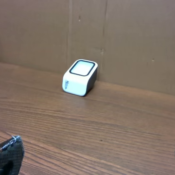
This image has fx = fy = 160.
Laterally, the scanner at 79,77 lies away from the gripper tips by 6.4 cm to the left.
The gripper's remaining advance to be level with the scanner at 79,77 is 41.2 cm.
